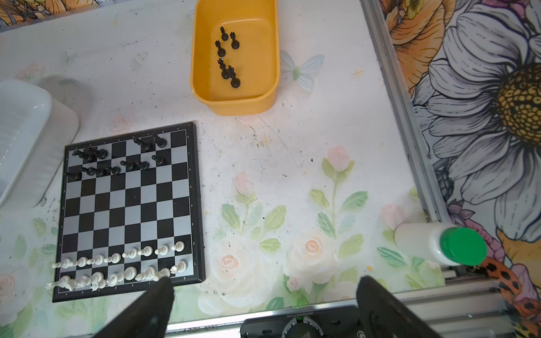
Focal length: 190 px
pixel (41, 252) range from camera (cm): 37.9
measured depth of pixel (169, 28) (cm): 45.7
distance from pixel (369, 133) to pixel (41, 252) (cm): 68.8
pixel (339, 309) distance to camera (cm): 31.6
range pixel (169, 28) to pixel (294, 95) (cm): 34.8
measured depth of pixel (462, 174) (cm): 33.1
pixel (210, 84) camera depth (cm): 40.6
